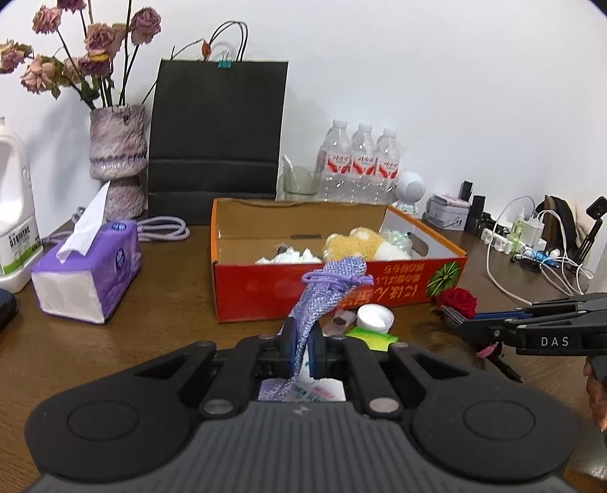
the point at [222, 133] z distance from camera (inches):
18.6
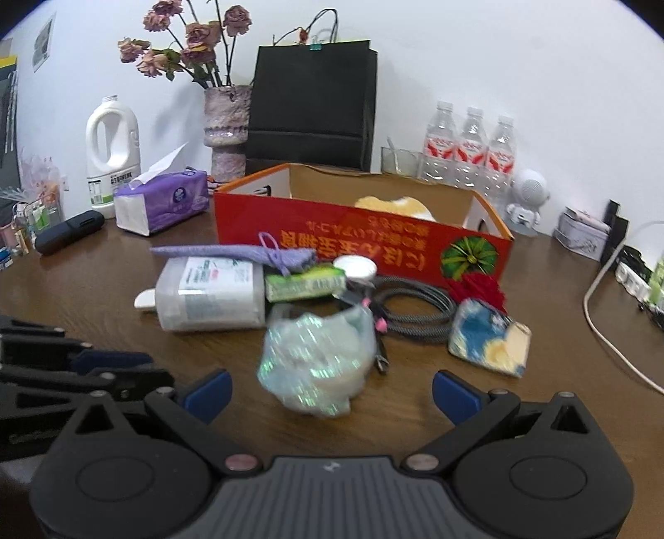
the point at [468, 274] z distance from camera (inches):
10.3
